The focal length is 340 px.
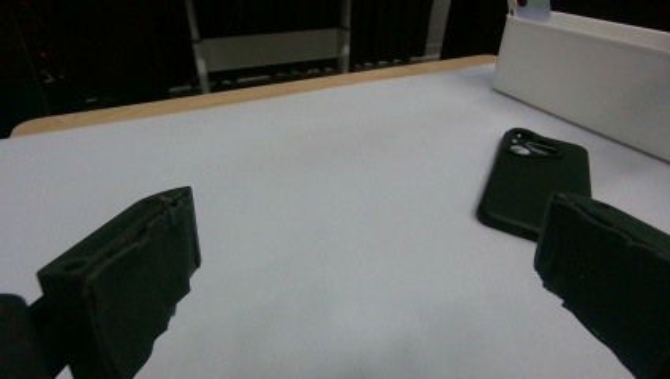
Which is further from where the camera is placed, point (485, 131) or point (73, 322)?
point (485, 131)

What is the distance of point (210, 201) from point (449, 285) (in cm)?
18.0

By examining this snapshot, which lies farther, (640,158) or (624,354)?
(640,158)

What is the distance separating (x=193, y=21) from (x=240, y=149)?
1.438m

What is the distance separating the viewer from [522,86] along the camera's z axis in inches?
17.17

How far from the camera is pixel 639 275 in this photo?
0.064 meters

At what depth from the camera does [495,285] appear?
0.683 feet

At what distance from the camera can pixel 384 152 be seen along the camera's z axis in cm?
33.2

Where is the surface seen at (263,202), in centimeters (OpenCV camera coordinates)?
(-5.5, 1.0, 26.4)

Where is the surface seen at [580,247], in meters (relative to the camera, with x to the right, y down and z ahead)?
(0.055, 0.013, 0.076)

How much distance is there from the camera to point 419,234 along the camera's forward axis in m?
0.242

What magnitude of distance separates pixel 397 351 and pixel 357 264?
2.33 inches

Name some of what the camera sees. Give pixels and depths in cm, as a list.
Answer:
- black case [536,182]: 28.1 cm

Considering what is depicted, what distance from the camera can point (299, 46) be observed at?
178.2cm

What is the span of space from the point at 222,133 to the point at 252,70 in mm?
1943

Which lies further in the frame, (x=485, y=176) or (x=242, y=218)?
(x=485, y=176)

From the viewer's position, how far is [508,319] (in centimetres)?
18.9

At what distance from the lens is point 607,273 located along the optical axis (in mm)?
70
